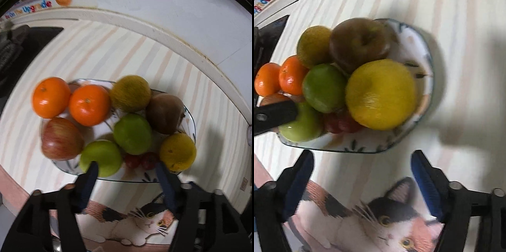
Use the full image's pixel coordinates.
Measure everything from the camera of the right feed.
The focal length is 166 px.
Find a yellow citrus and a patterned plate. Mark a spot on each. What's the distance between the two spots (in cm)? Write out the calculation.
Yellow citrus: pixel (380, 94), depth ≈ 12.2 cm
Patterned plate: pixel (427, 66), depth ≈ 14.1 cm
Gap across the image ≈ 5.5 cm
Depth gap = 14.1 - 12.2 = 1.9 cm
Total distance = √(gap across the image² + depth gap²) = √(5.5² + 1.9²) = 5.8 cm
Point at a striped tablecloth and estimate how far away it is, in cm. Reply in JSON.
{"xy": [483, 34], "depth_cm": 13.4}
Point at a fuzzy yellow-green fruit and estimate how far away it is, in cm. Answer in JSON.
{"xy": [315, 45], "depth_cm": 17.7}
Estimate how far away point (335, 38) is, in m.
0.15
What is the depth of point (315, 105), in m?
0.18
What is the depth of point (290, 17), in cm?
39.1
